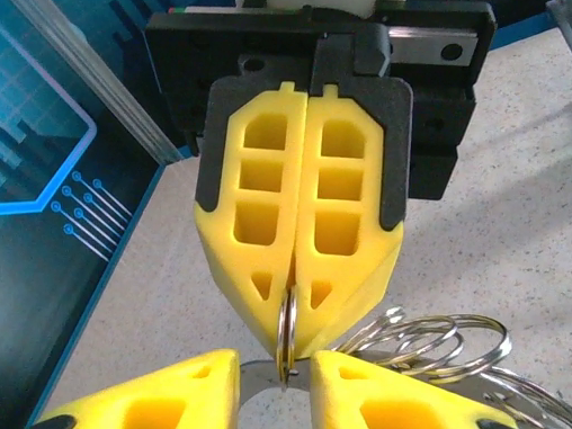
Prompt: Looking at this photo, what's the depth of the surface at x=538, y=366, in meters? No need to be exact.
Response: About 0.34 m.

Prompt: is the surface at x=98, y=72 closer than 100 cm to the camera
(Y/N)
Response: Y.

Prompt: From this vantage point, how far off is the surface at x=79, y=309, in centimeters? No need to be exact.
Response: About 71 cm.

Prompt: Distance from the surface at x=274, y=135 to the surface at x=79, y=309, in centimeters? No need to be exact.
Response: About 71 cm.

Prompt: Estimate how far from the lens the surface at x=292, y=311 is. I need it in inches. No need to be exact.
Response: About 4 in.

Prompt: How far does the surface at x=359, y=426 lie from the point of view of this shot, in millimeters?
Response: About 63 mm.

